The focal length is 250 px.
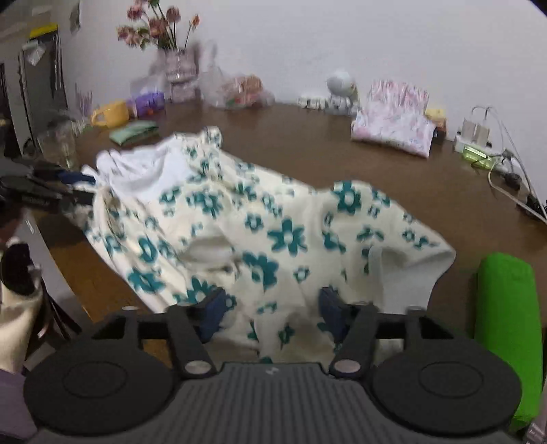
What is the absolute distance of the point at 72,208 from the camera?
225 millimetres

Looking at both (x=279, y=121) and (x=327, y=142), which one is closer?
(x=327, y=142)

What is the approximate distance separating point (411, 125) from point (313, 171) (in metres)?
0.257

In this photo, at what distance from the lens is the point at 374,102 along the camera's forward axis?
17.88 inches

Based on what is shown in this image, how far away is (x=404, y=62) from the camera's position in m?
0.526

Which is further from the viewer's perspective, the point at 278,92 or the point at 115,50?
the point at 115,50

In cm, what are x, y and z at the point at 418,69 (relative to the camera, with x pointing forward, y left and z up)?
(51.4, -39.8, 44.9)

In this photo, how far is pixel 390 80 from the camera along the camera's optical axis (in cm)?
58.1

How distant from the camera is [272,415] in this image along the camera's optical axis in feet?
0.137

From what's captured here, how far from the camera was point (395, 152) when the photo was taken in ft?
1.440

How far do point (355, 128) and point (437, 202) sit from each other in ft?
0.778

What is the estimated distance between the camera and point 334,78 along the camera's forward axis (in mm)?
616

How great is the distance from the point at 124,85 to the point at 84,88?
2.765 ft

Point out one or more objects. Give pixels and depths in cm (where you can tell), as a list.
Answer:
- flowered garment (273, 235)
- pink folded garment (393, 126): 43.2 cm
- brown wooden worktop (376, 164): 38.7 cm

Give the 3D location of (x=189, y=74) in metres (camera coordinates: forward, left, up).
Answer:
(0.869, 0.349, 0.649)

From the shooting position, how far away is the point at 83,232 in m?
0.248

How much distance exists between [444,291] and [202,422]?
22.1 cm

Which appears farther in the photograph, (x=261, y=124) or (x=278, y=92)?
(x=278, y=92)
